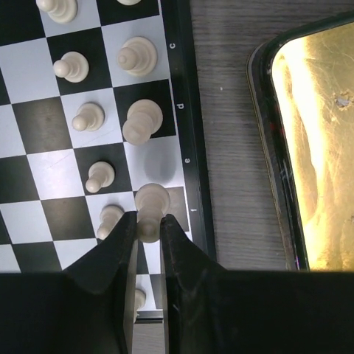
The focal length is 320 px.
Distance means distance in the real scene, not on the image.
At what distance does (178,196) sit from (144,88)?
0.067m

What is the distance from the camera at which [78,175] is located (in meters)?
0.196

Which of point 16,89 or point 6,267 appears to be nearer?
point 16,89

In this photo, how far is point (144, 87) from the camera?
0.175 m

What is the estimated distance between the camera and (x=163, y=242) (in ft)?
0.366

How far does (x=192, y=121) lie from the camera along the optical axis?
0.179 metres

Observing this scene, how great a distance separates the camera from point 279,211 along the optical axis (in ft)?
0.679

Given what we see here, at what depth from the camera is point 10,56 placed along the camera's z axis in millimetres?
173

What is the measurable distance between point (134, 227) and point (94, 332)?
0.070 meters

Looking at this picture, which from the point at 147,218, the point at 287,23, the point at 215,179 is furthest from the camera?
the point at 215,179

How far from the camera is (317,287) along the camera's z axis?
3.4 centimetres

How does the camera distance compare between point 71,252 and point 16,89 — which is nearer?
point 16,89

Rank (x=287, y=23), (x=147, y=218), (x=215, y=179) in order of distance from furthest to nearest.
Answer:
1. (x=215, y=179)
2. (x=287, y=23)
3. (x=147, y=218)

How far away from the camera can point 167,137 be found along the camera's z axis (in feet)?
0.605

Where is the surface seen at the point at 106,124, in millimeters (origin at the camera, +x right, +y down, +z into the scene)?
(-42, -31, 184)

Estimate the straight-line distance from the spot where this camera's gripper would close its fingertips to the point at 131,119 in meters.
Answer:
0.052

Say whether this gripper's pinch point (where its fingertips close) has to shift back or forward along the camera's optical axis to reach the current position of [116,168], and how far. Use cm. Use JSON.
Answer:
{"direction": "forward", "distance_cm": 4.5}

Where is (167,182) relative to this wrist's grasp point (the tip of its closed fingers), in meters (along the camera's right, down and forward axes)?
(0.008, -0.016, 0.046)

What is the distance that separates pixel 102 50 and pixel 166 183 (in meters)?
0.083

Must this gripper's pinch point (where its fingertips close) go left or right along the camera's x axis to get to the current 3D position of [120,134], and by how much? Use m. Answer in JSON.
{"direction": "left", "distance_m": 0.019}

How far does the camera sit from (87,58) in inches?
6.75

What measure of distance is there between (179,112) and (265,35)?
0.063 m

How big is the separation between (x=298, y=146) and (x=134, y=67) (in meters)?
0.107

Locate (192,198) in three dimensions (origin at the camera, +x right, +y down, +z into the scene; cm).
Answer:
(0.9, 1.3, 19.7)

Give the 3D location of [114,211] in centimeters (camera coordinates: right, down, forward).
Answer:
(-4.0, 2.2, 19.8)

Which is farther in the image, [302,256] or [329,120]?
[329,120]

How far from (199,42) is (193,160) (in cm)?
6.6
